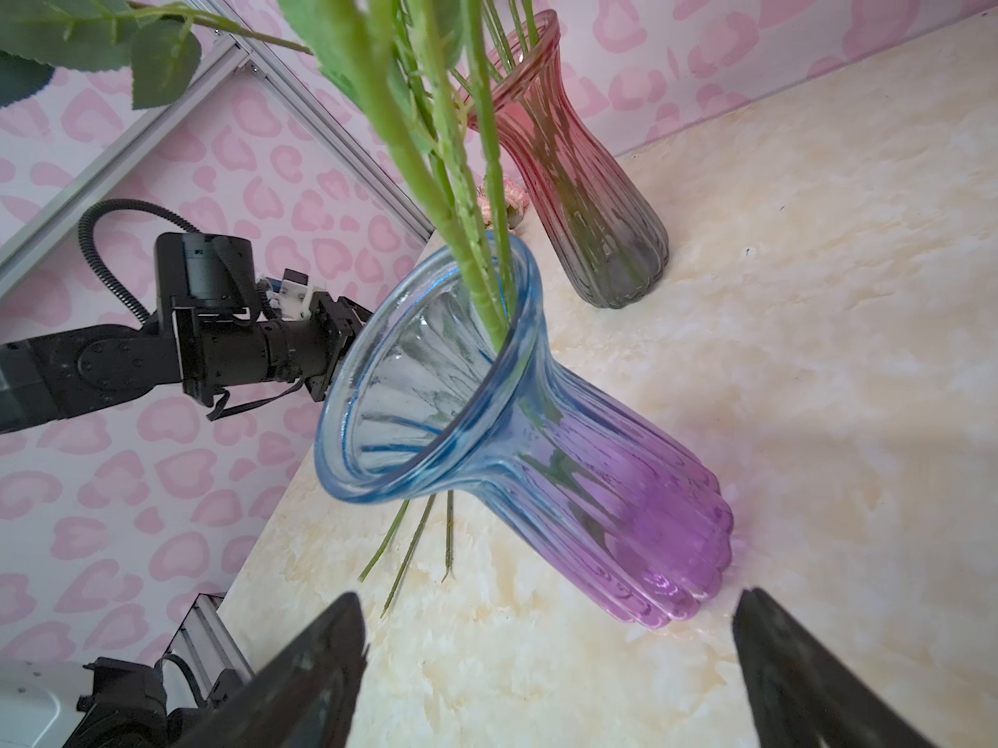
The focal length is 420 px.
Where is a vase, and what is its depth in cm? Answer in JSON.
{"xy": [649, 554], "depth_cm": 20.2}
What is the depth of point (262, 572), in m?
0.576
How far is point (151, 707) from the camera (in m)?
0.348
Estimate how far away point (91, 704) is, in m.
0.324
